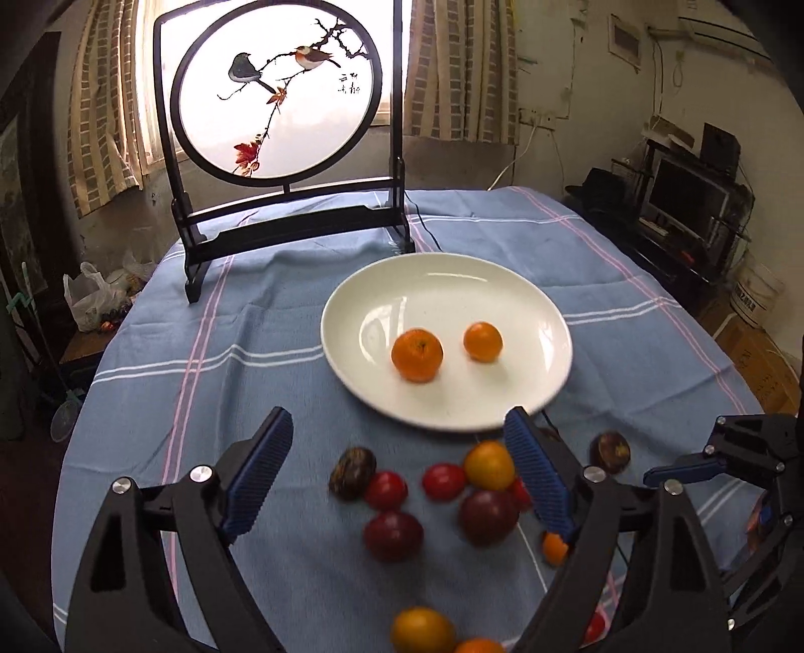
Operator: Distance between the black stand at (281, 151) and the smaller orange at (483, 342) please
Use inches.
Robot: 14.4 in
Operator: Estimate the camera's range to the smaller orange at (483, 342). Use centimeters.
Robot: 28.0 cm
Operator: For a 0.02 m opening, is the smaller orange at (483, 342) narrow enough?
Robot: No
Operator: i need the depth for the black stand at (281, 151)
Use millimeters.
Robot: 359 mm
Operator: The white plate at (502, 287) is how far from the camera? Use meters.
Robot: 0.370 m
